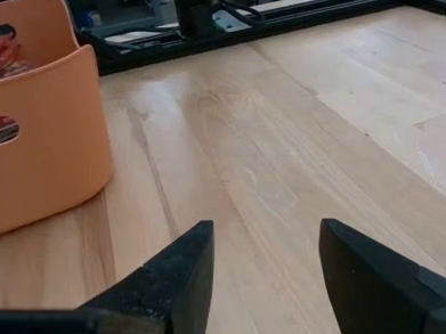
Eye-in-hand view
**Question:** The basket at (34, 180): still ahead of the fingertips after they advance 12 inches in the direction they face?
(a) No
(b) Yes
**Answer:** a

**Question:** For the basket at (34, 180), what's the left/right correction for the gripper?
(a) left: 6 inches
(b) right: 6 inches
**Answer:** a

